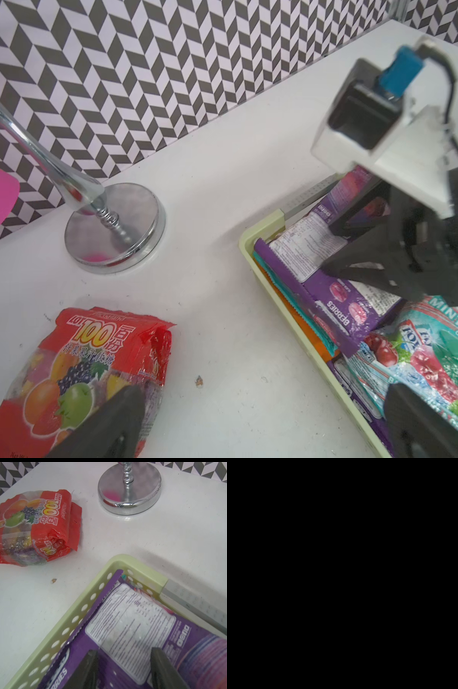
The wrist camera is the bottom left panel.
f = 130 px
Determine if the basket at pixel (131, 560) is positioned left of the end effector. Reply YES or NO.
NO
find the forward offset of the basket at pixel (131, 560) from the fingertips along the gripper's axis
The basket at pixel (131, 560): 7.8 cm.
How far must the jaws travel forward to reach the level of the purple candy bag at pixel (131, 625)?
Something like 2.6 cm.
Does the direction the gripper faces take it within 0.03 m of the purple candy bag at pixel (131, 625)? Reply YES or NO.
YES
